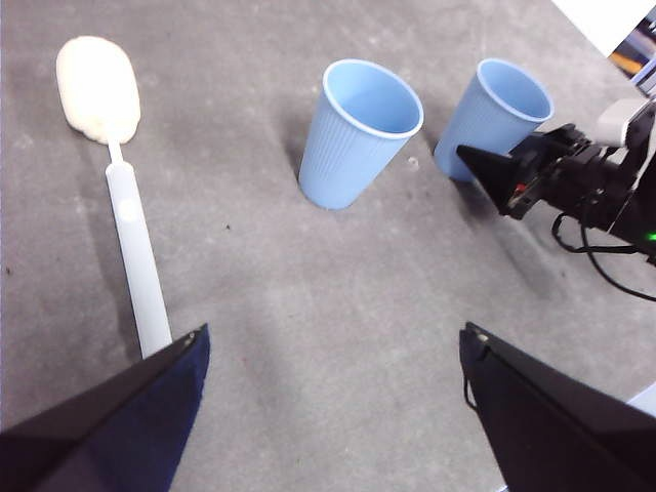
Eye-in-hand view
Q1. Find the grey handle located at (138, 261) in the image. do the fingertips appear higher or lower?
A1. Lower

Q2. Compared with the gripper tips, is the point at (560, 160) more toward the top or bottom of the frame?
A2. Top

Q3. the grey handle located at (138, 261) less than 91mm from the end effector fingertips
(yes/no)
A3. No

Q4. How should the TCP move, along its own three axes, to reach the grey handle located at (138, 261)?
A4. 128mm to the left; 44mm down; 167mm forward

